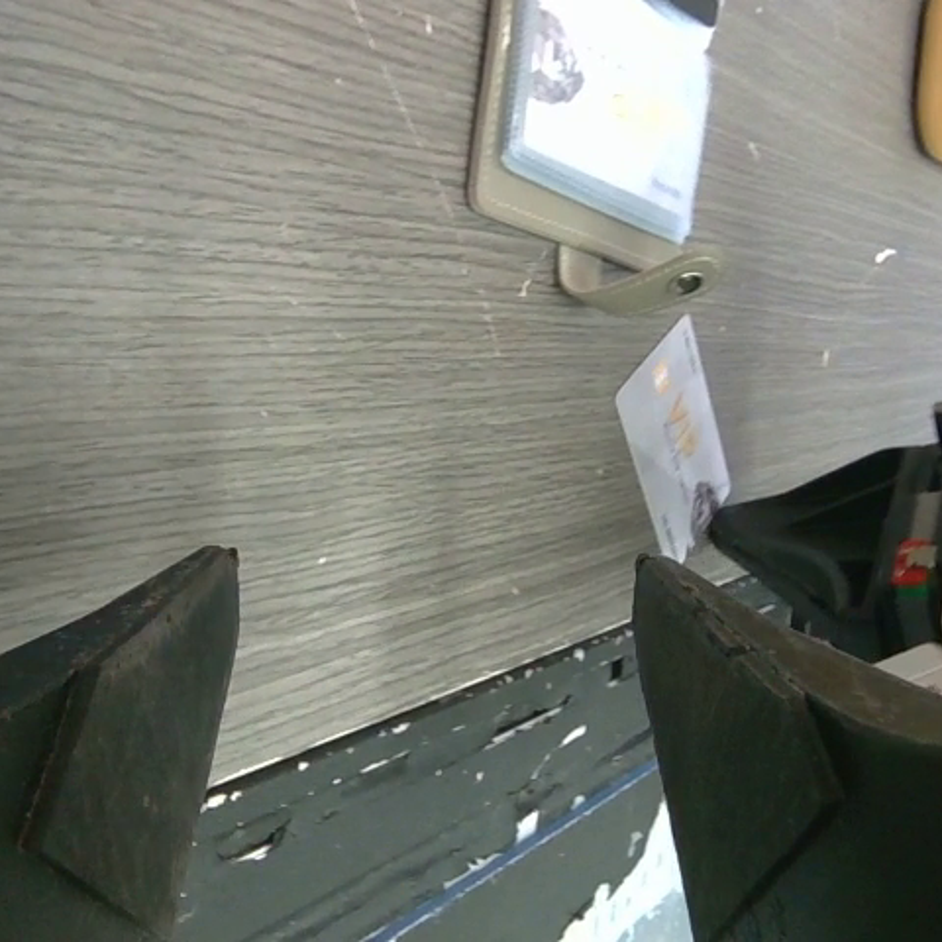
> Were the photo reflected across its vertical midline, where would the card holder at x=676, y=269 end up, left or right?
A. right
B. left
B
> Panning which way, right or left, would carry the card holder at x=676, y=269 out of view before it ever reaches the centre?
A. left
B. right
A
